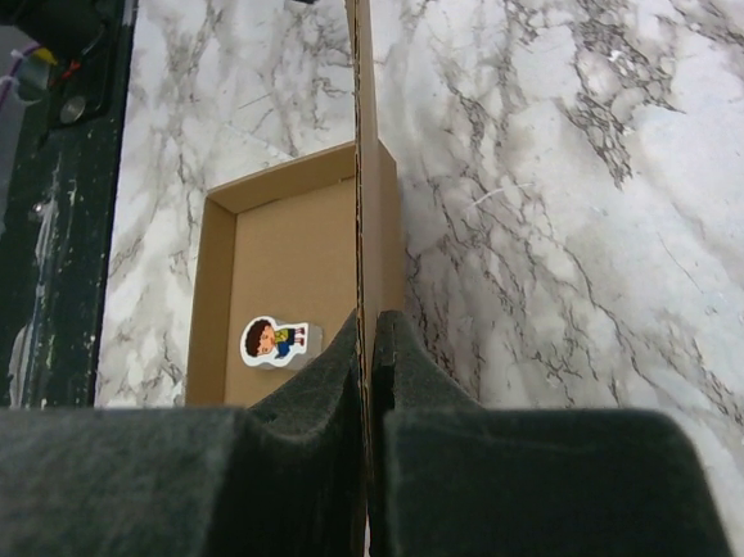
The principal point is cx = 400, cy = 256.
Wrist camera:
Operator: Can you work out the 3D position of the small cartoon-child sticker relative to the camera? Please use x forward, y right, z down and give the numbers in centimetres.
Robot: [30.0, -7.7, 5.2]
